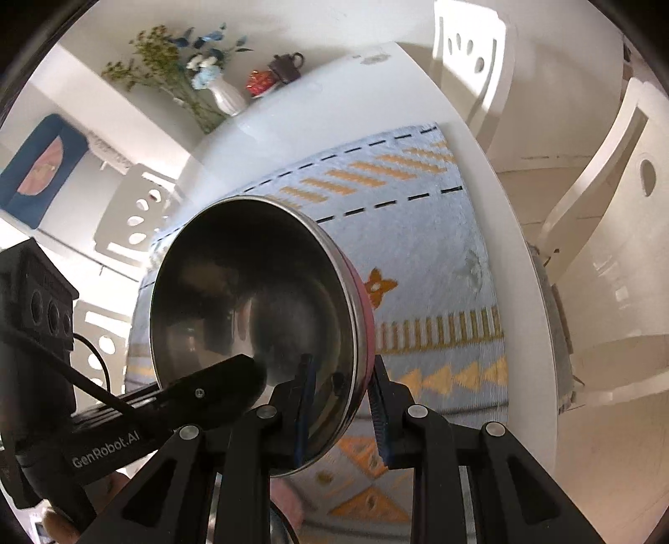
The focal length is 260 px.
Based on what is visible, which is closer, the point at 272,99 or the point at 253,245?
the point at 253,245

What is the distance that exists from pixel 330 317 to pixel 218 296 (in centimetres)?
6.7

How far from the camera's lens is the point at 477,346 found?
19.6cm

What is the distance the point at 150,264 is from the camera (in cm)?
51.9

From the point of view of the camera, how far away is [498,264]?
209 millimetres

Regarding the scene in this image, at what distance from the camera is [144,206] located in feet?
2.07

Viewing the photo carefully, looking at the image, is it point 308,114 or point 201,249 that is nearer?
point 201,249

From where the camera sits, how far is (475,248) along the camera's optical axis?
0.22 m

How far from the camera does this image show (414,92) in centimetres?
34.7

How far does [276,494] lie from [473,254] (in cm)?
32.8

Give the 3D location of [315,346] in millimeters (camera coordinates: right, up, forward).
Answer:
(-12, -28, 142)

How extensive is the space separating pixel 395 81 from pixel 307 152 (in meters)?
0.27

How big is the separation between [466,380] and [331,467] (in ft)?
0.49

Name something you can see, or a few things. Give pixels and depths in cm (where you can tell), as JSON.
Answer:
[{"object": "white table", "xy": [527, 260], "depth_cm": 19.7}, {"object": "dark teapot", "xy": [289, 67]}]

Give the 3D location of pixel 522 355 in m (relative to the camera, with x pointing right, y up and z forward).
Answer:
(0.159, -0.050, 0.175)

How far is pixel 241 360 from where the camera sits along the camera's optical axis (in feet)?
0.43

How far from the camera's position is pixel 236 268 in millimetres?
138

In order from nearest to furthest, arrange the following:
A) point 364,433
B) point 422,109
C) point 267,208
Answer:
point 267,208, point 364,433, point 422,109
